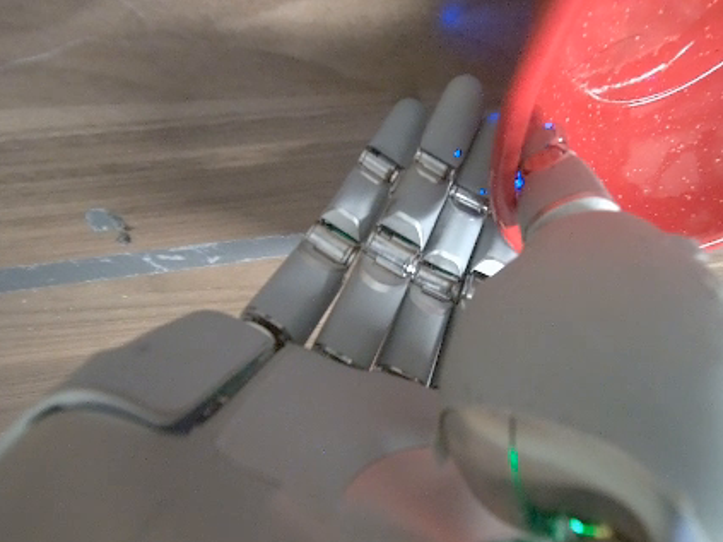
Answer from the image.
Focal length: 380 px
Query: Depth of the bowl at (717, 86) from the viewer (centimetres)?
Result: approx. 11.7 cm
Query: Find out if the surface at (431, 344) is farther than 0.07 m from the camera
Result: yes
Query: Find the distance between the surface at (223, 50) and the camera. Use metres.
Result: approx. 0.123 m
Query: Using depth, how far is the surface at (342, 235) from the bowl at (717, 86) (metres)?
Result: approx. 0.137 m
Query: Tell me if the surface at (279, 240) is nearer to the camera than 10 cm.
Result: no
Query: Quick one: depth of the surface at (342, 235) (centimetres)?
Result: approx. 11.2 cm
